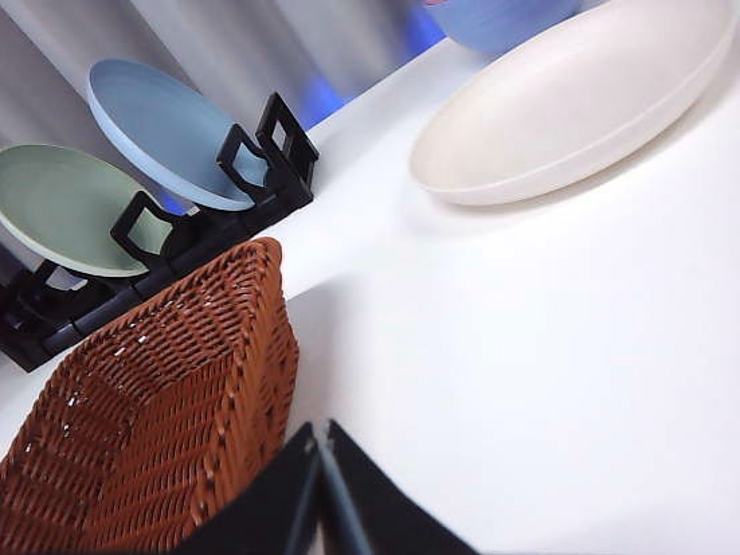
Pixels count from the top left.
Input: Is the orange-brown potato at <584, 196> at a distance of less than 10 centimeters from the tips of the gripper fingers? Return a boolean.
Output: I can't find the orange-brown potato in this picture.
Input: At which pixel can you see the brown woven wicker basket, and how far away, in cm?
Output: <149, 418>, 41.7 centimeters
